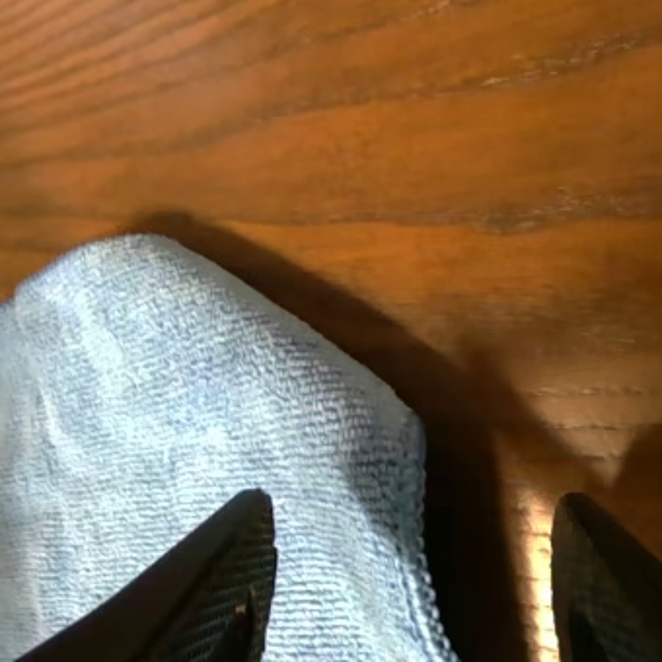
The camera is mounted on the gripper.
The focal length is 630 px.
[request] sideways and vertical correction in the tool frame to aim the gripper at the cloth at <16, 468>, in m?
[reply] 0.126 m to the left, then 0.057 m down
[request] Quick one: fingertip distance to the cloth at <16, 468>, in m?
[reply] 0.163 m
